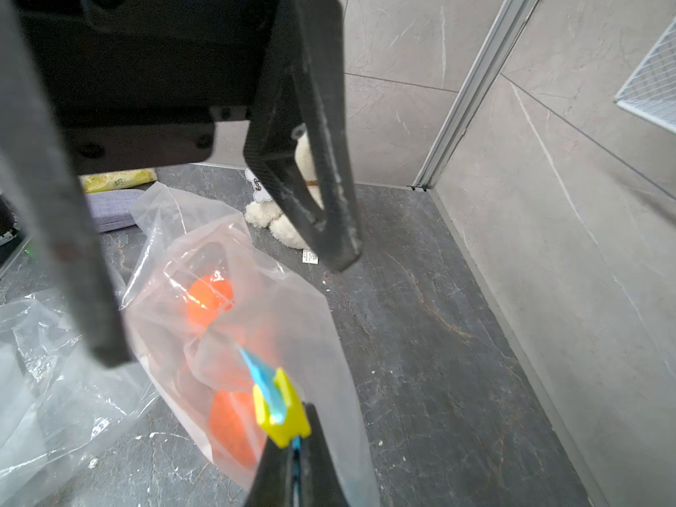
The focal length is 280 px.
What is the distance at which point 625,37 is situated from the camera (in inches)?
15.31

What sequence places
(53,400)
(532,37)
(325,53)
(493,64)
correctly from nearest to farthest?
(325,53) → (53,400) → (532,37) → (493,64)

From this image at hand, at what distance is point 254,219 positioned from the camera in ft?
1.521

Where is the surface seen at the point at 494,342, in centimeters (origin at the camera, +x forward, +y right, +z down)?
(44.6, 22.4, 12.1)

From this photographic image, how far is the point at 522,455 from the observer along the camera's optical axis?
35.2 cm

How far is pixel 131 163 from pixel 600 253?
0.489 meters

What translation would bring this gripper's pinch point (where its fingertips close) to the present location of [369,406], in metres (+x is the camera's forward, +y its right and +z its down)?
(0.241, 0.045, 0.115)

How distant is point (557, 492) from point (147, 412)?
441mm

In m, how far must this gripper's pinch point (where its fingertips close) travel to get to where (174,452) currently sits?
0.253

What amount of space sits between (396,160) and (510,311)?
1.234ft

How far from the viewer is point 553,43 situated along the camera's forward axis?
0.475m

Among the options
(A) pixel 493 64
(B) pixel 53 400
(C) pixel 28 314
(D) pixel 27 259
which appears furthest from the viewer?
(A) pixel 493 64

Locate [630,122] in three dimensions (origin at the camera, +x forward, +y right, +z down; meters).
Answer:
(0.375, 0.332, -0.141)

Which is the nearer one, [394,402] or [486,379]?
[394,402]

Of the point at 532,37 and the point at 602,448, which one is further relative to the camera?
the point at 532,37

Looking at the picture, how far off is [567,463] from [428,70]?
1.963ft

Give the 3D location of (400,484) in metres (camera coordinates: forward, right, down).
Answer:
(0.296, 0.061, 0.217)

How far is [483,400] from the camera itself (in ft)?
1.252

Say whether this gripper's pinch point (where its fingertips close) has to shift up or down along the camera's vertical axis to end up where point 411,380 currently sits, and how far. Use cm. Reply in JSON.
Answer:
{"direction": "down", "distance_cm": 9.8}

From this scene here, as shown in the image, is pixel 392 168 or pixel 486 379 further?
pixel 392 168

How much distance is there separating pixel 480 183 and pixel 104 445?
2.192 feet

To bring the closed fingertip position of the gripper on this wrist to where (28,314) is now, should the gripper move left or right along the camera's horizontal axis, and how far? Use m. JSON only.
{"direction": "left", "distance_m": 0.338}

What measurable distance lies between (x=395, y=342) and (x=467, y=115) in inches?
18.64

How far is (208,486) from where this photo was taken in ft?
0.813

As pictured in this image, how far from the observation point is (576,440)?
0.388 metres

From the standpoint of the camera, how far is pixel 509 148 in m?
0.530

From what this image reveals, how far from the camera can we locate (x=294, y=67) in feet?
0.273
